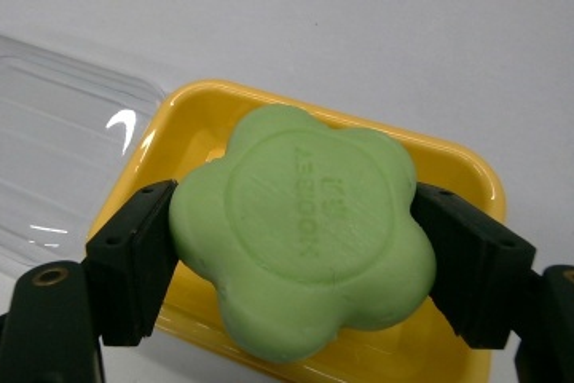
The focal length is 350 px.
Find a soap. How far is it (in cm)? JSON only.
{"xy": [295, 229], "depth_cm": 7.0}
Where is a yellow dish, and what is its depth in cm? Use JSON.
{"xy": [415, 351], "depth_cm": 11.9}
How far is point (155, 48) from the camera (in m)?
0.197
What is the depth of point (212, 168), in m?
0.079
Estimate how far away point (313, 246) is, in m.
0.069
